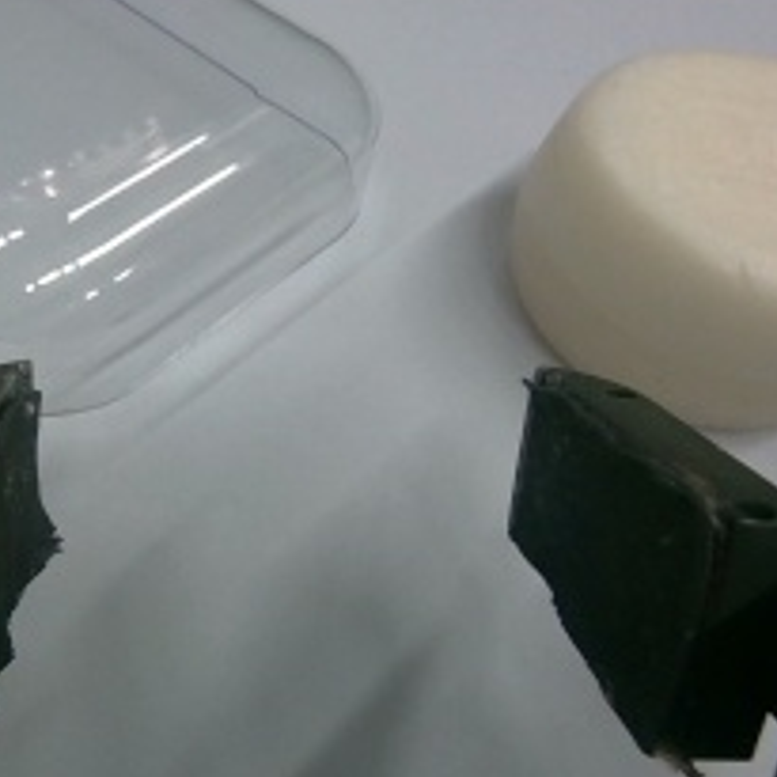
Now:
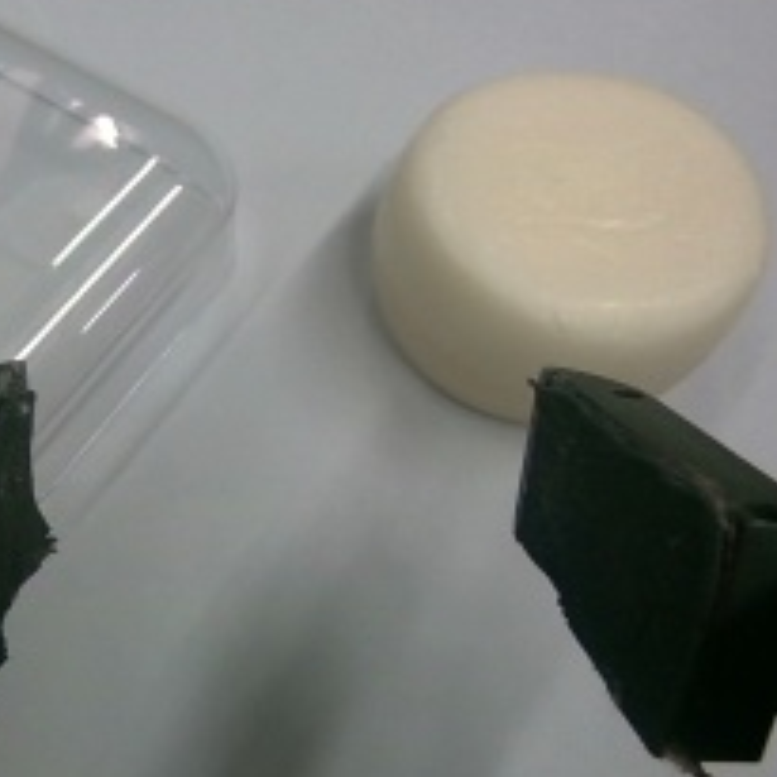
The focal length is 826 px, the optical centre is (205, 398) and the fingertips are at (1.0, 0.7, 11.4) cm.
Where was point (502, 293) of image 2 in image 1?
[679, 234]
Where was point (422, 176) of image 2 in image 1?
[592, 116]
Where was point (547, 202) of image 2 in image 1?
[735, 158]
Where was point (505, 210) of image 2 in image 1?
[687, 158]
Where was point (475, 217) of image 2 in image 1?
[652, 159]
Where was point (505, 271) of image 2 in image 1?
[685, 213]
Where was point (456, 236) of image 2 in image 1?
[628, 174]
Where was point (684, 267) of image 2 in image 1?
out of view
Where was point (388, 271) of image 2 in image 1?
[534, 222]
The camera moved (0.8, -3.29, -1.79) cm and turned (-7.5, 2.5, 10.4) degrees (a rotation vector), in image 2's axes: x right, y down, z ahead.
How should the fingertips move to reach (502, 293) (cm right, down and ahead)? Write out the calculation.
In image 1: (679, 234)
Lens distortion: small
Without the rotation = (679, 234) rotated by (7.5, -2.5, -10.4) degrees = (603, 41)
Disparity in y = 41 − 293 = -252 px
Pixels from centre = 41 − 398 = -357 px
Depth = (focal length × move down − pixels from centre × move ahead) / disparity = (826 × (-3.29) − (-357) × (-1.79)) / (-252) = (-2717.54 − 639.03) / (-252) = -3356.57 / (-252) = 13.3 cm
Right of the camera = (x − centre x) × depth / focal length = (502 − 205) × 13.3 / 826 = 4.8 cm
Down from the camera = (y − centre y) × depth / focal length = (293 − 398) × 13.3 / 826 = -1.7 cm
Offset = (right, down, depth) − fingertips = (4.8, -1.7, 13.3) − (1.0, 0.7, 11.4) = (3.8, -2.4, 1.9) cm
Would closing now pinch that exact spot? no
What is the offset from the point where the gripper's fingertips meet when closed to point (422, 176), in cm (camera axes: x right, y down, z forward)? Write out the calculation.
In image 1: (592, 116)
Lens distortion: small
Without the rotation = (592, 116) rotated by (7.5, -2.5, -10.4) degrees = (502, -71)
Disparity in y = -71 − 176 = -247 px
Pixels from centre = -71 − 398 = -469 px
Depth = (focal length × move down − pixels from centre × move ahead) / disparity = (826 × (-3.29) − (-469) × (-1.79)) / (-247) = (-2717.54 − 839.51) / (-247) = -3557.05 / (-247) = 14.4 cm
Right of the camera = (x − centre x) × depth / focal length = (422 − 205) × 14.4 / 826 = 3.8 cm
Down from the camera = (y − centre y) × depth / focal length = (176 − 398) × 14.4 / 826 = -3.9 cm
Offset = (right, down, depth) − fingertips = (3.8, -3.9, 14.4) − (1.0, 0.7, 11.4) = (2.8, -4.6, 3.0) cm
Would closing now pinch that exact spot? no
